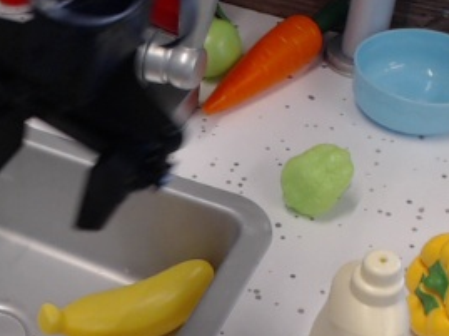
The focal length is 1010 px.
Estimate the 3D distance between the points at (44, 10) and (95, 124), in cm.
6.7
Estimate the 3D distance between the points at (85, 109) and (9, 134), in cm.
6.7
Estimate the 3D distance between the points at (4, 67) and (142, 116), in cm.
6.2
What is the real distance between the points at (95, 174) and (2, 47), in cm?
6.0
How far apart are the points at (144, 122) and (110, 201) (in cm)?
3.7
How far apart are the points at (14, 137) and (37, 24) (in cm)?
9.0
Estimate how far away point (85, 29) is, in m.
0.341
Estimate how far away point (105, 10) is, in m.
0.343
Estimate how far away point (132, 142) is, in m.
0.387
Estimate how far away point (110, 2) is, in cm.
34.2
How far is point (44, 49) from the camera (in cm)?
36.7
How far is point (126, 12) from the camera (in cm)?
34.4
